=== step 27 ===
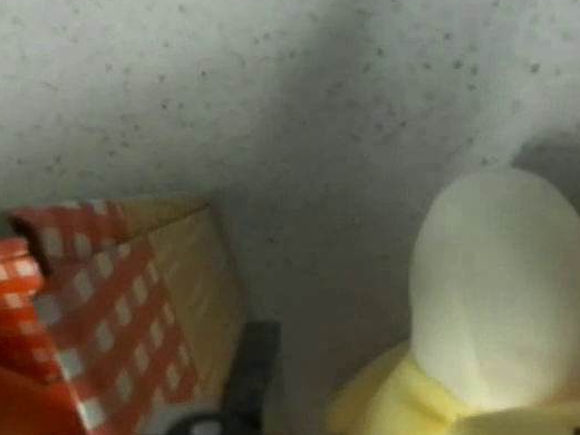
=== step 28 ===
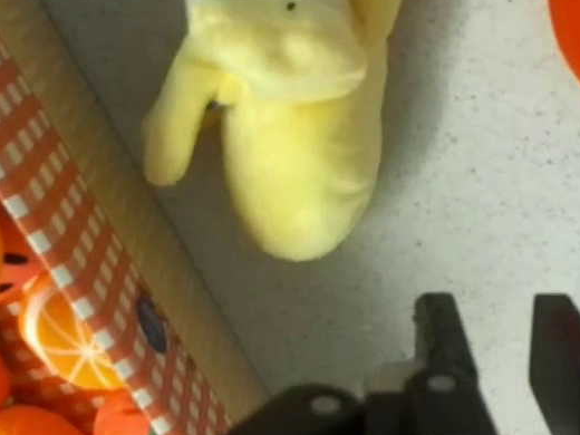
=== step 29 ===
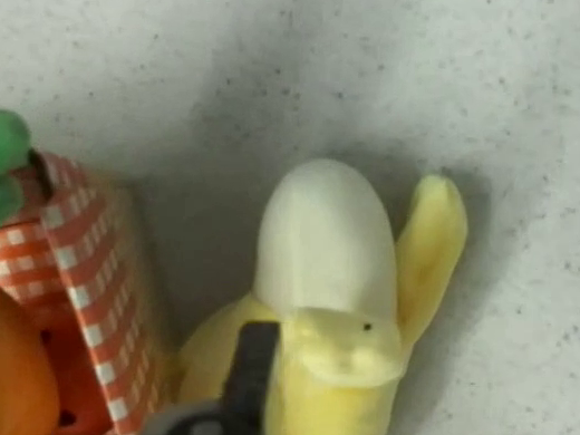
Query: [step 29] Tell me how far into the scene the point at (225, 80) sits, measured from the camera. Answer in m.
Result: 0.289 m
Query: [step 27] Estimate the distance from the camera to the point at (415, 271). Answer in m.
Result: 0.180 m
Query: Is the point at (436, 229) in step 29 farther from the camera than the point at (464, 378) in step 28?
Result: yep
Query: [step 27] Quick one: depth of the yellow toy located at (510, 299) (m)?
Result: 0.166 m
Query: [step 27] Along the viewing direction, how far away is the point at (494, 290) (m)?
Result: 0.167 m
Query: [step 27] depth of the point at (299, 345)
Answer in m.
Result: 0.252 m
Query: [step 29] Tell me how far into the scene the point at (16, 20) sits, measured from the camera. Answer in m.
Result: 0.297 m
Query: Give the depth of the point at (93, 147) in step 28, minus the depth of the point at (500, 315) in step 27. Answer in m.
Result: 0.105 m
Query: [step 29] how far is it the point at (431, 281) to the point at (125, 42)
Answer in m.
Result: 0.135 m
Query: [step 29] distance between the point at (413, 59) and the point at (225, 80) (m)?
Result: 0.065 m
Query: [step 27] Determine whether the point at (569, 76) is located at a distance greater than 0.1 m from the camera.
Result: yep
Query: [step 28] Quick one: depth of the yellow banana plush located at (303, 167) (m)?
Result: 0.236 m
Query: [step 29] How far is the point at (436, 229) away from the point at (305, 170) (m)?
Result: 0.047 m
